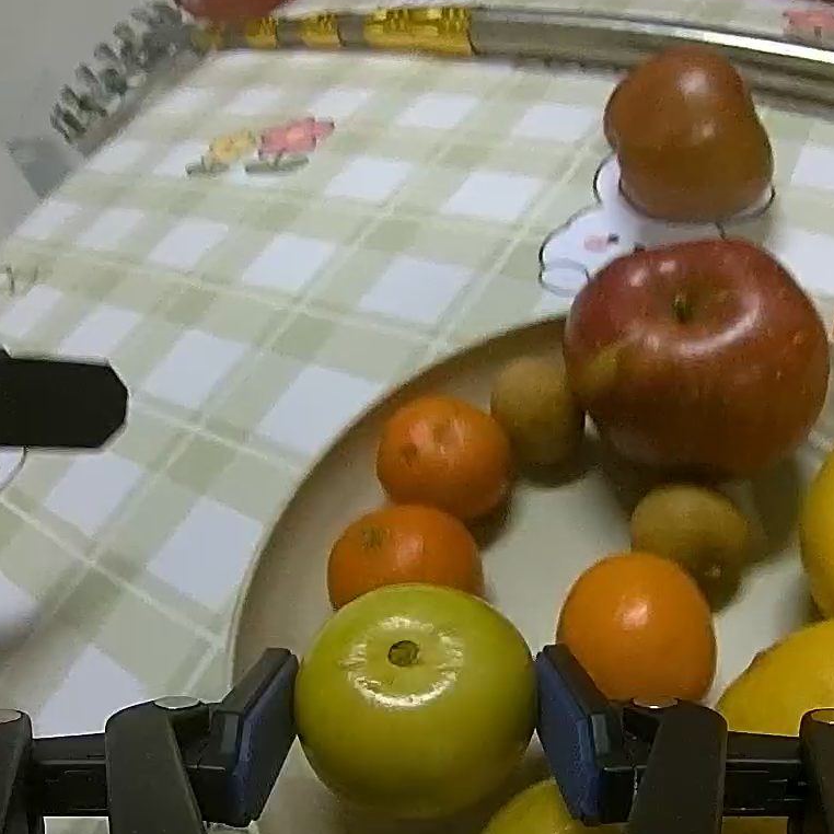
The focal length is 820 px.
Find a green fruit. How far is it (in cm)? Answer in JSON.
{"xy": [417, 711], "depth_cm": 12.2}
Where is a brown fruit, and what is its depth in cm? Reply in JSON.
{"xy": [691, 137], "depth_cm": 25.0}
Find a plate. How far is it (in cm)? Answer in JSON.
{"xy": [280, 575], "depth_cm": 21.6}
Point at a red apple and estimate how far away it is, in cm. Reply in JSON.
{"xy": [696, 367], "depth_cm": 17.5}
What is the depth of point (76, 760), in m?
0.086
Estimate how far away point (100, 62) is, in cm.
62.3
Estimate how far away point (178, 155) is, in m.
0.433
